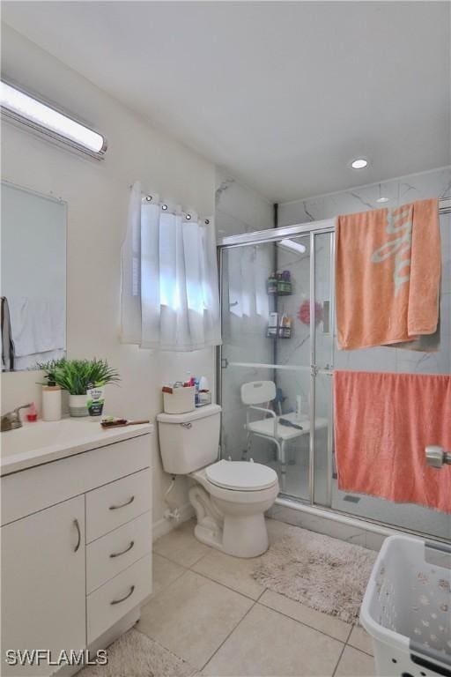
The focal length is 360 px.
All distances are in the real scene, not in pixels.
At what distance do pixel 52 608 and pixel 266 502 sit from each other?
1.08 meters

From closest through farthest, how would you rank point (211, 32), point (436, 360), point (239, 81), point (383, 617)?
1. point (383, 617)
2. point (211, 32)
3. point (239, 81)
4. point (436, 360)

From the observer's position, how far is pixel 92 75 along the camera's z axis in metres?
1.69

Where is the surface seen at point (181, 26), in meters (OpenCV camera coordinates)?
(-0.18, -1.24, 1.43)

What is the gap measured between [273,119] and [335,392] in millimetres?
1593

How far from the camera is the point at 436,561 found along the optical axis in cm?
125

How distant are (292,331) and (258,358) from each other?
0.32 metres

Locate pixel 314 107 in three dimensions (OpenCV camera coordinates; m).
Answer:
(0.48, -1.24, 1.92)

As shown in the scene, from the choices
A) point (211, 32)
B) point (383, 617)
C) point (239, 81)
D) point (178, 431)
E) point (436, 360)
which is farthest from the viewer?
point (436, 360)

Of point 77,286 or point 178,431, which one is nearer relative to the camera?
point 77,286

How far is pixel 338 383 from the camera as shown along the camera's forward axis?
2045 millimetres

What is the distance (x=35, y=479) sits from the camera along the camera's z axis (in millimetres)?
1057

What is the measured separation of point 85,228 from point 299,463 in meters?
1.92

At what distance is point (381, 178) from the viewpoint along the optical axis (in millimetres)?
2750

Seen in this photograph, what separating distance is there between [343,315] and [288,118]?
1149mm

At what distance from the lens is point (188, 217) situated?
2.19 meters

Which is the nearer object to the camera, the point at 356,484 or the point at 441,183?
the point at 356,484

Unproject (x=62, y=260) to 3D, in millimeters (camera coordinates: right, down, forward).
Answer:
(-735, -353, 1616)

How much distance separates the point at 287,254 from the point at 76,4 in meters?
1.71

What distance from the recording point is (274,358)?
2.62 metres

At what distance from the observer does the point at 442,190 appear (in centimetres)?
257

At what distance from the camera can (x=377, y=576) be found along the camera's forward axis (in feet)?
3.42

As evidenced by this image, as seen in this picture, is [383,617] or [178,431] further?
[178,431]
